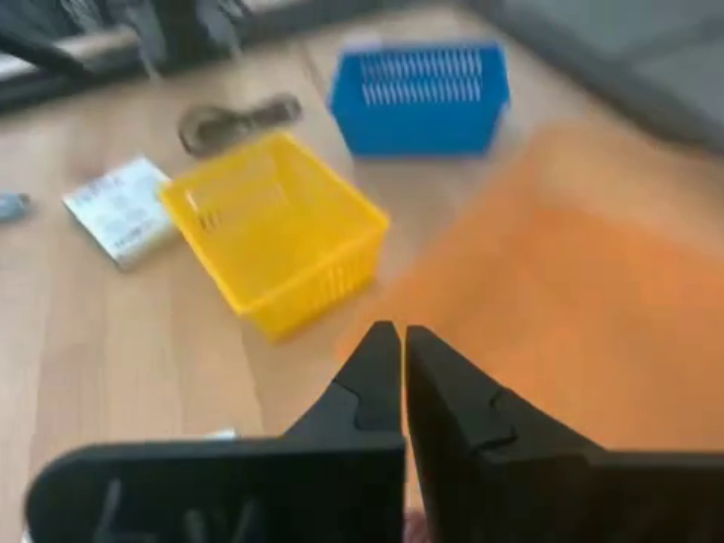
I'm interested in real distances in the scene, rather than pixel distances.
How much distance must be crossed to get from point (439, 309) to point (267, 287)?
0.125m

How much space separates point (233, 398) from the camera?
30.5 centimetres

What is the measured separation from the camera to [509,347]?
1.012 ft

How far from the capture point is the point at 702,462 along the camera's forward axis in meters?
0.038

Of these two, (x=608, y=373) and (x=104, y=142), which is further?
(x=104, y=142)

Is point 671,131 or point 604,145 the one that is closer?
point 604,145

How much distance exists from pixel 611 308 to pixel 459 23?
463mm

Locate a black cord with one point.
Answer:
(239, 118)

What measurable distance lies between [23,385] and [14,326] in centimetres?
6.1

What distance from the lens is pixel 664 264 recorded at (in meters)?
0.340

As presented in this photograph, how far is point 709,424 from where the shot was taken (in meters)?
0.263

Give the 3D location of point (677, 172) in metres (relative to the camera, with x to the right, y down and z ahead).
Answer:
(0.211, -0.066, 0.325)

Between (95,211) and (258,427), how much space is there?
26.0 cm

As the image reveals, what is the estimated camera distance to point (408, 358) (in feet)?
0.292

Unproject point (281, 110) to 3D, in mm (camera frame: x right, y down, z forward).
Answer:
(-85, -170, 520)

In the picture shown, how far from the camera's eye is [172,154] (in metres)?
0.498

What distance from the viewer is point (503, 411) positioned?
0.225 feet

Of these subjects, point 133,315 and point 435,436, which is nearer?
point 435,436
